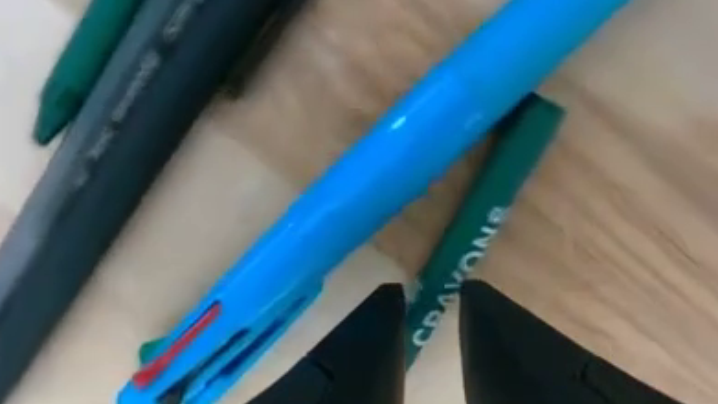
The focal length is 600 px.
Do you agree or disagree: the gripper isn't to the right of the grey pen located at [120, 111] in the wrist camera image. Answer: Disagree.
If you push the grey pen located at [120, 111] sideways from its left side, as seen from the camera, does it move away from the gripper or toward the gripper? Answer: Toward the gripper.
